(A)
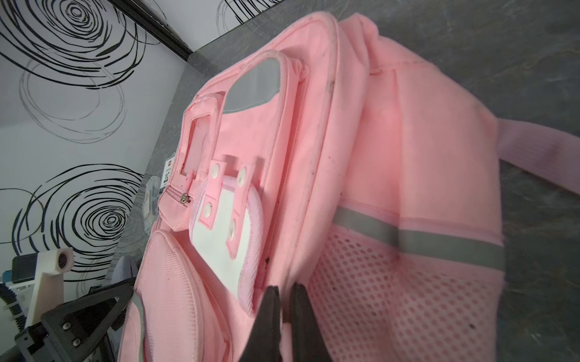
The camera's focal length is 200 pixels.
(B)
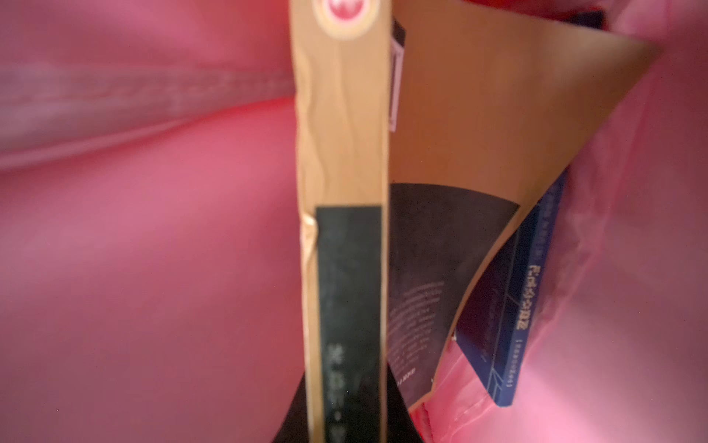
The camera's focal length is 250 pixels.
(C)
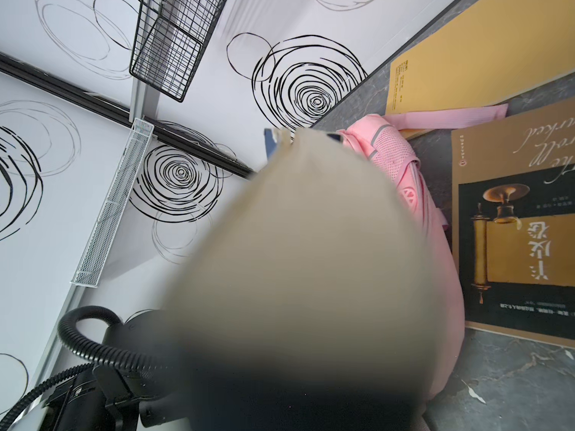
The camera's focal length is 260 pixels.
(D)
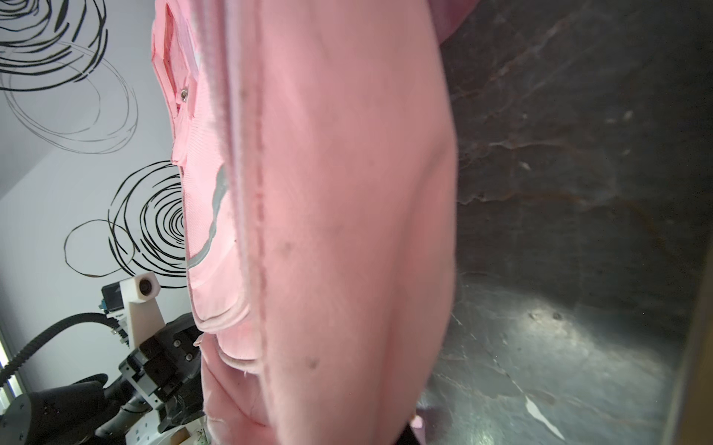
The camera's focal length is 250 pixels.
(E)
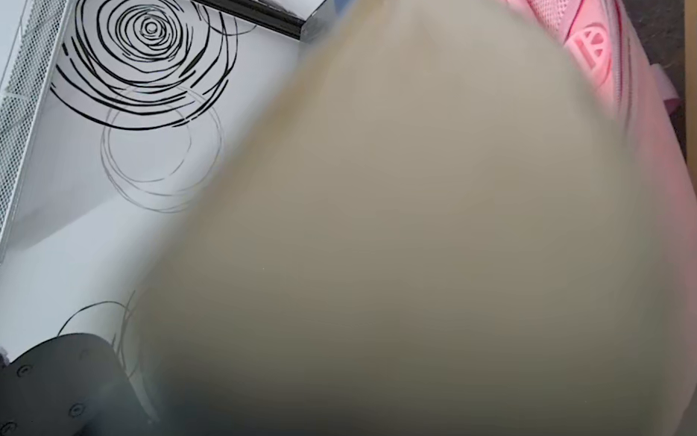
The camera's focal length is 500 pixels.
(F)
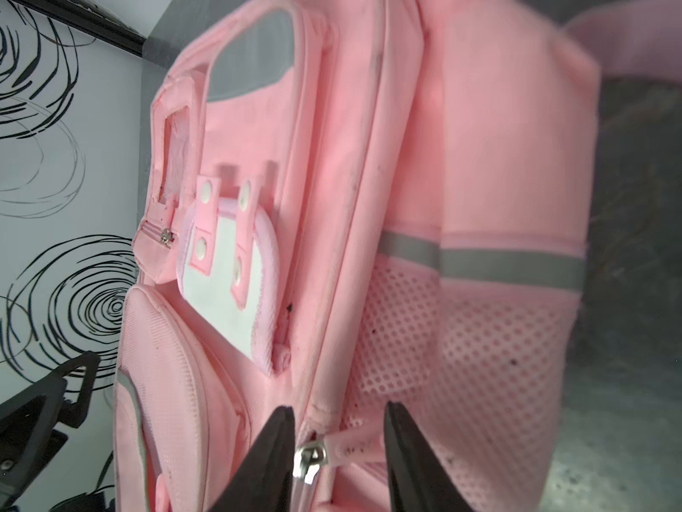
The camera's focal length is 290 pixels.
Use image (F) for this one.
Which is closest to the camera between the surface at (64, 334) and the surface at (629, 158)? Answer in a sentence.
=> Between the surface at (64, 334) and the surface at (629, 158), the one that comes first in depth is the surface at (629, 158).
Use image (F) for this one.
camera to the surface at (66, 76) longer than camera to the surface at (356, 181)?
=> Yes.
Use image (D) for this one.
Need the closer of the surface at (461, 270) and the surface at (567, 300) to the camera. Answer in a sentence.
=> Comparing the surface at (461, 270) with the surface at (567, 300), the nearer to the camera is the surface at (567, 300).
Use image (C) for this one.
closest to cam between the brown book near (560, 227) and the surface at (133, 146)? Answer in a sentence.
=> Of the brown book near (560, 227) and the surface at (133, 146), the lower depth value goes to the brown book near (560, 227).
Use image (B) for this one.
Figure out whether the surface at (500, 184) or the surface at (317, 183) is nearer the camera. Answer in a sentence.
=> Of the surface at (317, 183) and the surface at (500, 184), the lower depth value goes to the surface at (317, 183).
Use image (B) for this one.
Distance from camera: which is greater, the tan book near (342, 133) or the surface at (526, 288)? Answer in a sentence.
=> Looking at the tan book near (342, 133) and the surface at (526, 288), the one further back is the surface at (526, 288).
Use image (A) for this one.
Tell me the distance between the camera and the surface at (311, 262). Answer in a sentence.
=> The surface at (311, 262) sits 3.7 inches from the camera.
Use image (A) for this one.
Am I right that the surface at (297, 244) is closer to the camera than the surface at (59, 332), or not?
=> Yes.
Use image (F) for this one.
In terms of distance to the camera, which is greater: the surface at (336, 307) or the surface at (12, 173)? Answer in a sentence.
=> Measured from the camera, the farther of the surface at (336, 307) and the surface at (12, 173) is the surface at (12, 173).
